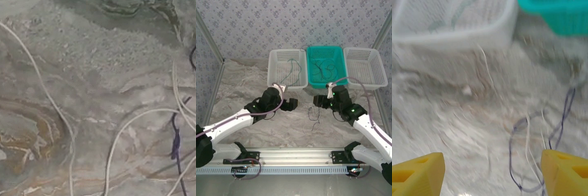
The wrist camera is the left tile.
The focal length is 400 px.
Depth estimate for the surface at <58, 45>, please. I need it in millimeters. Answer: Somewhere near 308 mm.
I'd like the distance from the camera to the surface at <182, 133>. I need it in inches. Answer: Roughly 12.2 in from the viewpoint.
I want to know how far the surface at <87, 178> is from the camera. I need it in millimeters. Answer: Looks like 276 mm.
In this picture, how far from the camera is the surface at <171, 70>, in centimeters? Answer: Depth: 33.1 cm.
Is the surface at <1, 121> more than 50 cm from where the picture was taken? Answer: nope
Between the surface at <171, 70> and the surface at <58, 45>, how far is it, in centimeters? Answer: roughly 9.7 cm
